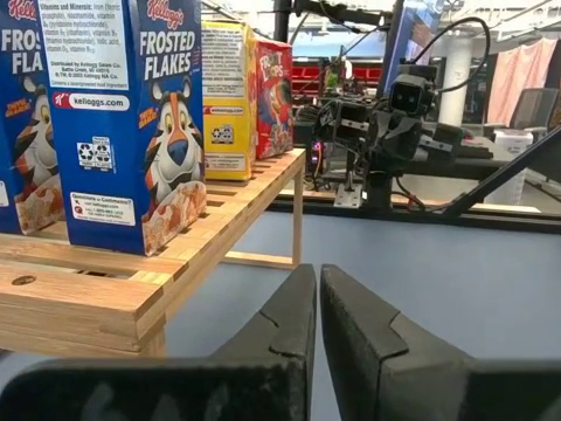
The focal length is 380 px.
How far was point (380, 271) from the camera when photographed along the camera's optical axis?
0.534 meters

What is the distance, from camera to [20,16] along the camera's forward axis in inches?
7.18

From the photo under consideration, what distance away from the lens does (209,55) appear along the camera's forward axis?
28.4 centimetres

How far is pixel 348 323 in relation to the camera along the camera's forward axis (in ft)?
0.240

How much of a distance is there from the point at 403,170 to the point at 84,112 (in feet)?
2.254

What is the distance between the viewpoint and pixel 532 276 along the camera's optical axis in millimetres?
527

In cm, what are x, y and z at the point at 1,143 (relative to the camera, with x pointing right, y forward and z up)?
(-13.1, 17.8, 3.2)

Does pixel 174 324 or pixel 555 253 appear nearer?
pixel 174 324

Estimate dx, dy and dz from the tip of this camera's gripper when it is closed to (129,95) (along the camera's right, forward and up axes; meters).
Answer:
(-0.072, 0.043, 0.066)

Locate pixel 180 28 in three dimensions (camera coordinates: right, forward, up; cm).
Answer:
(-4.7, 18.0, 8.6)

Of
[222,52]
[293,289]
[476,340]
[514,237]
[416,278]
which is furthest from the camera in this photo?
[514,237]

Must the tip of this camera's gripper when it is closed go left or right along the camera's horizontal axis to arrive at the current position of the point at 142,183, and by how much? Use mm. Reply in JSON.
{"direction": "left", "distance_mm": 71}

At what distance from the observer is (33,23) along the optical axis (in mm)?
190

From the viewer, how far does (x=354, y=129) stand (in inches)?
23.69

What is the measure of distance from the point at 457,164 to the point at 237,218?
0.983 metres

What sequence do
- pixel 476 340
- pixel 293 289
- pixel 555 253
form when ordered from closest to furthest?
1. pixel 293 289
2. pixel 476 340
3. pixel 555 253

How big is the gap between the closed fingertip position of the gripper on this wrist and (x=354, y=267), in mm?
450

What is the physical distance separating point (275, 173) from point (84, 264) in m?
0.213

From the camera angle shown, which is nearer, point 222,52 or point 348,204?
point 222,52

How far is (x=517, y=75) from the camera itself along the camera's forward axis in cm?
394.7

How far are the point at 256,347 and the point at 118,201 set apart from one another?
0.129 m

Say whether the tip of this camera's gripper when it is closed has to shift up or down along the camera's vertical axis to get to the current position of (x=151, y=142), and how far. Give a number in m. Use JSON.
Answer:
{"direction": "up", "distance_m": 0.050}

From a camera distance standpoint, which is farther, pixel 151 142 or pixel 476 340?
pixel 476 340

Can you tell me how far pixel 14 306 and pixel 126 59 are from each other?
0.104 meters

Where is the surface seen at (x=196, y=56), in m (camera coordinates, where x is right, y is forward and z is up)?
(-0.043, 0.198, 0.080)

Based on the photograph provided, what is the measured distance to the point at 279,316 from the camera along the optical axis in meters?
0.072

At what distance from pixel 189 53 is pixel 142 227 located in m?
0.091
